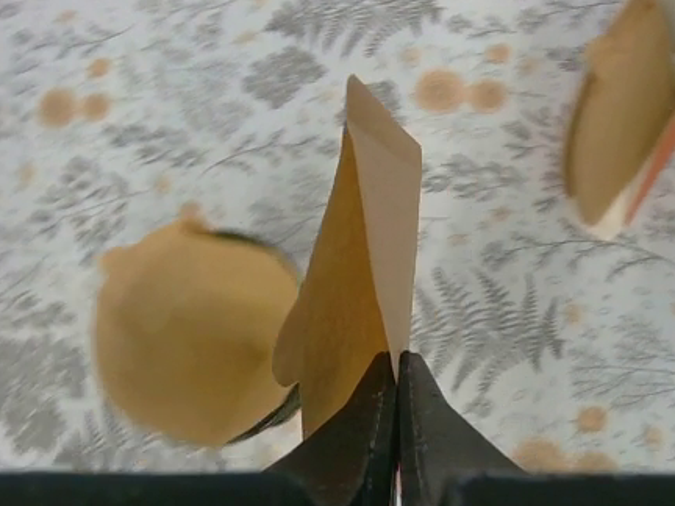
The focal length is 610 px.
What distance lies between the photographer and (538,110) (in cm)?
49.1

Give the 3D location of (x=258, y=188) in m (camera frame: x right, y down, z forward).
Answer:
(-0.067, -0.055, 0.541)

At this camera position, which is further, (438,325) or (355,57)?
(355,57)

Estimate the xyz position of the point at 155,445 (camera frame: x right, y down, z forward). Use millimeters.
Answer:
(-151, 161, 519)

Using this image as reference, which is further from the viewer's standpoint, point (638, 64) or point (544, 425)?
point (544, 425)

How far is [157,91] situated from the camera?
0.58 m

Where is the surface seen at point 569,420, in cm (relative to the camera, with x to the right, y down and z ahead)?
(17.4, 12.6, 43.8)

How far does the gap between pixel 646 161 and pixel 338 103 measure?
0.26m

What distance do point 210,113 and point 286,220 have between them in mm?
126

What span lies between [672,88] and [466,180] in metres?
0.16

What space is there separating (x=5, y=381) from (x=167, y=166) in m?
0.24

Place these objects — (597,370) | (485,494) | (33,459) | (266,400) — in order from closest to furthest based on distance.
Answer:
(485,494), (266,400), (597,370), (33,459)

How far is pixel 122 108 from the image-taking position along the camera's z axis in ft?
1.94

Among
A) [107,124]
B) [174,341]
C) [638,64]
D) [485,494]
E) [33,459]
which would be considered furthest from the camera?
[107,124]

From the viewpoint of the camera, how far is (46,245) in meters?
0.58

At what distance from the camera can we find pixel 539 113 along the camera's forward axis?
49.0 centimetres

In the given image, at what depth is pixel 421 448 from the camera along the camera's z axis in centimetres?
8.4

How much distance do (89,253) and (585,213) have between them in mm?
425

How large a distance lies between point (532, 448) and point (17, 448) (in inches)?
17.26

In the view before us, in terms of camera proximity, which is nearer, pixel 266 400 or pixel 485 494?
pixel 485 494

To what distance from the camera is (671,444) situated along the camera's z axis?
0.42m

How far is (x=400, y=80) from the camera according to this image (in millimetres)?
526

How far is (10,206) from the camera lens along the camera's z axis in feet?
1.97
